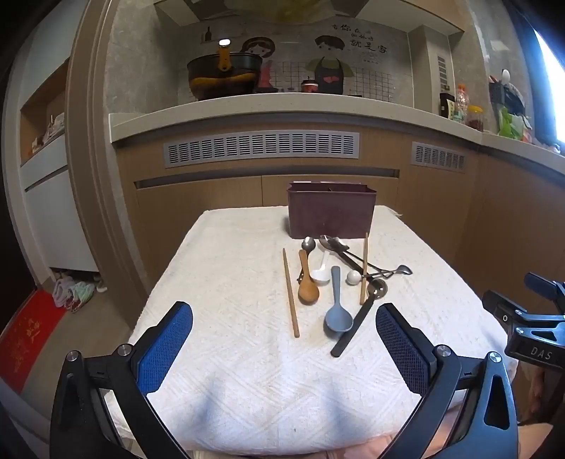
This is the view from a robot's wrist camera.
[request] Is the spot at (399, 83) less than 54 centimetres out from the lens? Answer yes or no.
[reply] no
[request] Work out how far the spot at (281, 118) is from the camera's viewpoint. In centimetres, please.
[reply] roughly 53.9 centimetres
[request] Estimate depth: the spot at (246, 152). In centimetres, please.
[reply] roughly 58.0 centimetres
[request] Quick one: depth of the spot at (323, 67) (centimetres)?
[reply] roughly 88.6 centimetres
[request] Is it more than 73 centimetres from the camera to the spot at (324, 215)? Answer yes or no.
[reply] no
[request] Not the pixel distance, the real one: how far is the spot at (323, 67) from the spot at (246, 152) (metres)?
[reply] roughly 0.806 metres
